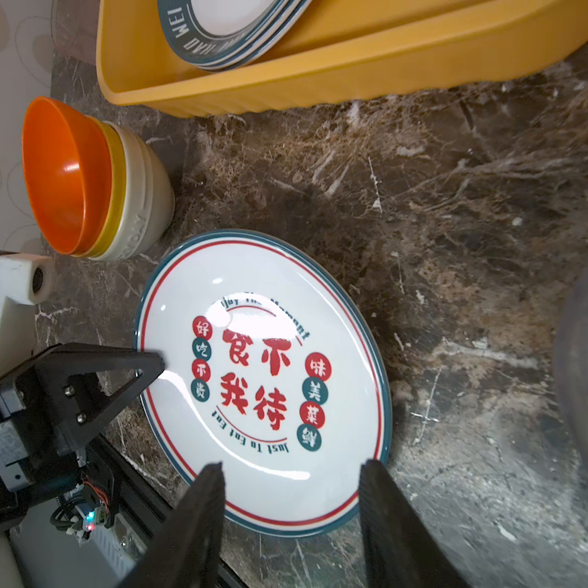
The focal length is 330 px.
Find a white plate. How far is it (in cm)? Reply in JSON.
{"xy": [249, 319], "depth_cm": 22.5}
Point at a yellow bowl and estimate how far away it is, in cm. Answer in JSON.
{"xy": [118, 160], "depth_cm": 25.5}
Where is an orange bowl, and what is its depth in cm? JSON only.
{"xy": [49, 170], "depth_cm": 29.1}
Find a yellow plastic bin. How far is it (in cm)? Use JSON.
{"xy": [359, 47], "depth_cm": 13.1}
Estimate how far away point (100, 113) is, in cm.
43.3
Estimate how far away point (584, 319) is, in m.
0.144
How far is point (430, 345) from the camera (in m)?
0.183
